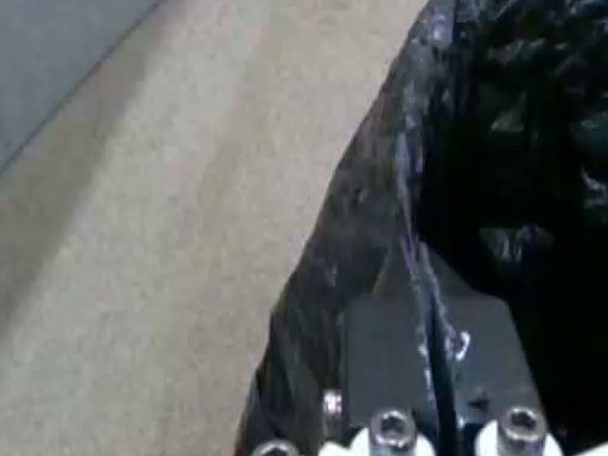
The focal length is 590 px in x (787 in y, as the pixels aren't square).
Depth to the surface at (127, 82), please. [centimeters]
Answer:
69.9
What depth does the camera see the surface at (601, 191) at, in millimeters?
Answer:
257
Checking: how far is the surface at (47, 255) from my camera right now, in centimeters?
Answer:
56.7
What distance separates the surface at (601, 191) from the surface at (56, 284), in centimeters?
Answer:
46.1
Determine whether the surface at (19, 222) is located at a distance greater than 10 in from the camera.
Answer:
Yes
